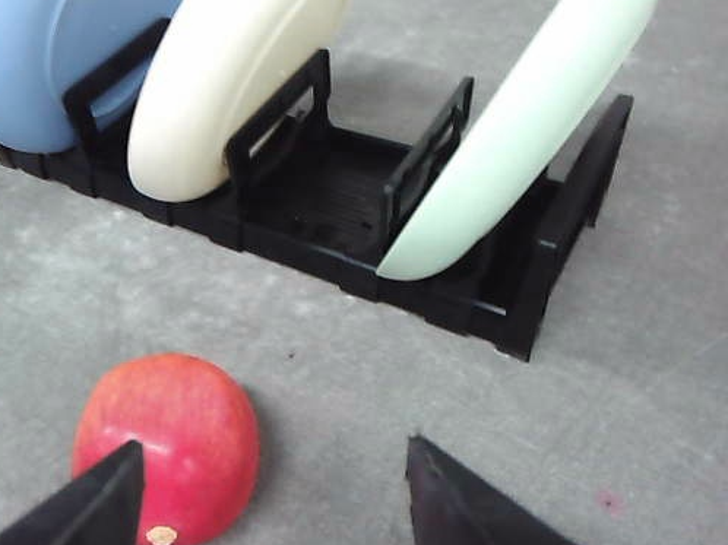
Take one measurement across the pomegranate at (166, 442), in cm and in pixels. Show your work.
Actual span ≈ 8.0 cm
Opposite edges: (106, 373), (235, 520)
Span in pixels = √((235 - 106)² + (520 - 373)²) = 196 px
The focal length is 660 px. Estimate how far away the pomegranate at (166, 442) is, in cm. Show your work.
Depth = focal length · actual span / span in pixels = 660 · 8.0 / 196 = 26.9 cm
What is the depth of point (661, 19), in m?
0.51
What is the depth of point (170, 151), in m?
0.33
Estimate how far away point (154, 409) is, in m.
0.25
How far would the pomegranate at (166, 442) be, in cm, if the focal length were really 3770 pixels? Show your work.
Depth = focal length · actual span / span in pixels = 3770 · 8.0 / 196 = 153.9 cm
